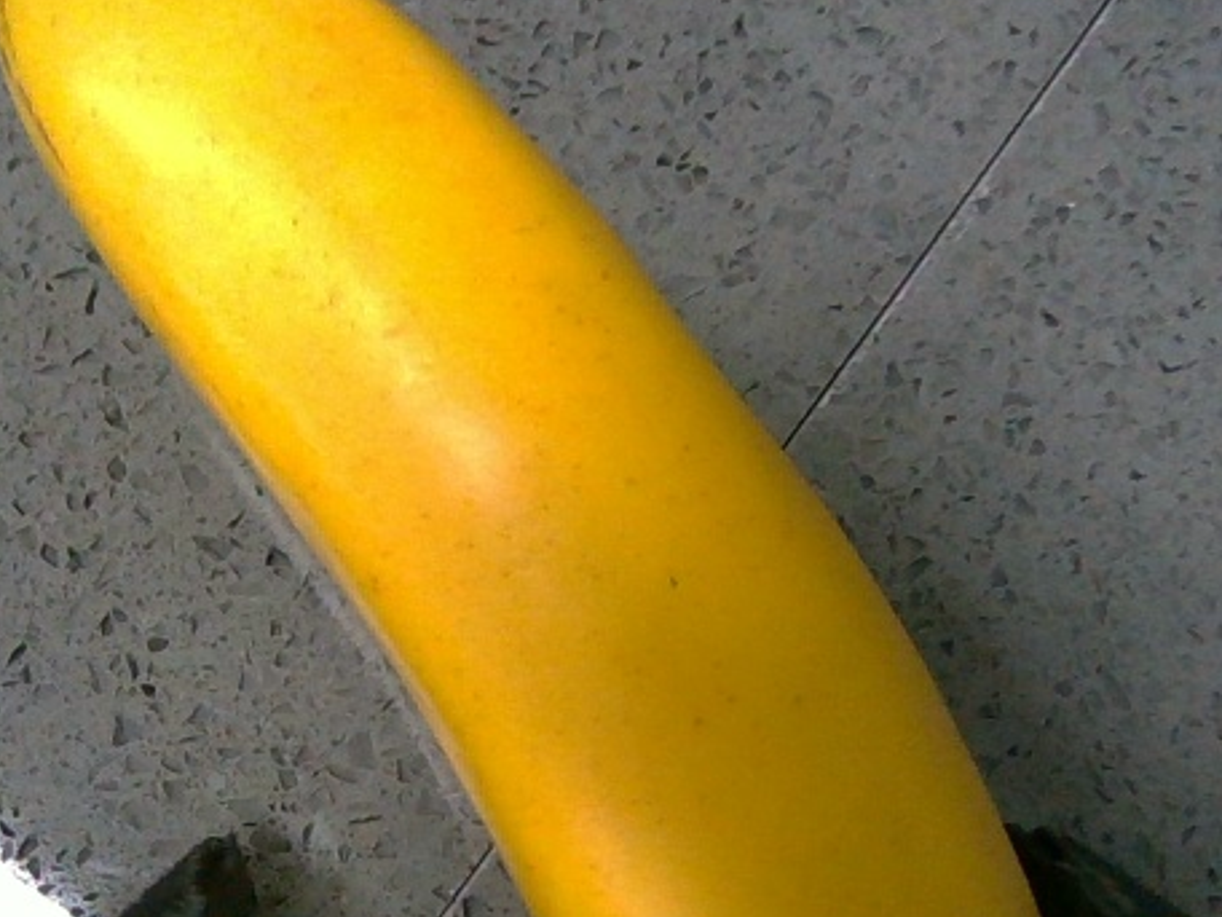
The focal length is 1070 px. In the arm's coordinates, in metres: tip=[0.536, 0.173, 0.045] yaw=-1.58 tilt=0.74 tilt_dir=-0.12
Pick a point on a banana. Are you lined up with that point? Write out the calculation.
Banana: at (684, 706)
Spot straight below the gripper: (581, 858)
Gap right in the picture ≈ 0.002 m
Gap up in the picture ≈ 0.010 m
Picture right, in the arm's axes = (cos(yaw), sin(yaw)) = (cos(-1.58), sin(-1.58)) = (-0.009, -1.000)
Picture up, in the arm's axes = (-sin(yaw), cos(yaw)) = (1.000, -0.009)
Move = gap right × picture right + gap up × picture up = 0.002 × (-0.009, -1.000) + 0.010 × (1.000, -0.009) = (0.010, -0.002) m
Goal = tip + move = (0.536, 0.173) + (0.010, -0.002) = (0.546, 0.171) m
Length of the move = √(0.010² + (-0.002)²) = 0.010 m
Lined up (within 0.02 m)? 0.010 < 0.02, so yes
